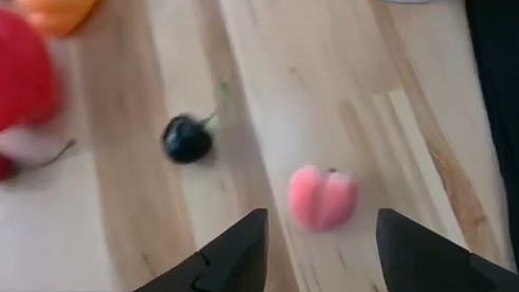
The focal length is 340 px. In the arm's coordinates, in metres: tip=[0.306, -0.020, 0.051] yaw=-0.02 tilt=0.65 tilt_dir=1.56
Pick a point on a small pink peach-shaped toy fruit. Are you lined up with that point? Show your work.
Small pink peach-shaped toy fruit: pixel (323, 197)
Where the gripper would land if it went straight down: (320, 243)
Offset right in the picture ≈ 0.001 m
Offset up in the picture ≈ 0.018 m
Picture right, in the arm's axes = (cos(yaw), sin(yaw)) = (cos(-0.02), sin(-0.02)) = (1.000, -0.020)
Picture up, in the arm's axes = (-sin(yaw), cos(yaw)) = (0.020, 1.000)
Move = offset right * picture right + offset up * picture up = 0.001 * (1.000, -0.020) + 0.018 * (0.020, 1.000) = (0.001, 0.018) m
Target = tip + move = (0.306, -0.020) + (0.001, 0.018) = (0.307, -0.002) m
Distance to move = sqrt(0.001^2 + 0.018^2) = 0.018 m
Lined up (within 0.02 m)? 0.018 < 0.02, so yes
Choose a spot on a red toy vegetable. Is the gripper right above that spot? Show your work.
Red toy vegetable: pixel (0, 68)
Where the gripper would land if it went straight down: (320, 243)
Offset right in the picture ≈ -0.146 m
Offset up in the picture ≈ 0.075 m
Picture right, in the arm's axes = (cos(yaw), sin(yaw)) = (cos(-0.02), sin(-0.02)) = (1.000, -0.020)
Picture up, in the arm's axes = (-sin(yaw), cos(yaw)) = (0.020, 1.000)
Move = offset right * picture right + offset up * picture up = -0.146 * (1.000, -0.020) + 0.075 * (0.020, 1.000) = (-0.144, 0.078) m
Target = tip + move = (0.306, -0.020) + (-0.144, 0.078) = (0.162, 0.058) m
Distance to move = sqrt((-0.144)^2 + 0.078^2) = 0.164 m
Lined up (within 0.02 m)? 0.164 >= 0.02, so no
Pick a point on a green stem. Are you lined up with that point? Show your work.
Green stem: pixel (210, 117)
Where the gripper would land if it went straight down: (320, 243)
Offset right in the picture ≈ -0.058 m
Offset up in the picture ≈ 0.067 m
Picture right, in the arm's axes = (cos(yaw), sin(yaw)) = (cos(-0.02), sin(-0.02)) = (1.000, -0.020)
Picture up, in the arm's axes = (-sin(yaw), cos(yaw)) = (0.020, 1.000)
Move = offset right * picture right + offset up * picture up = -0.058 * (1.000, -0.020) + 0.067 * (0.020, 1.000) = (-0.057, 0.068) m
Target = tip + move = (0.306, -0.020) + (-0.057, 0.068) = (0.249, 0.048) m
Distance to move = sqrt((-0.057)^2 + 0.068^2) = 0.089 m
Lined up (within 0.02 m)? 0.089 >= 0.02, so no
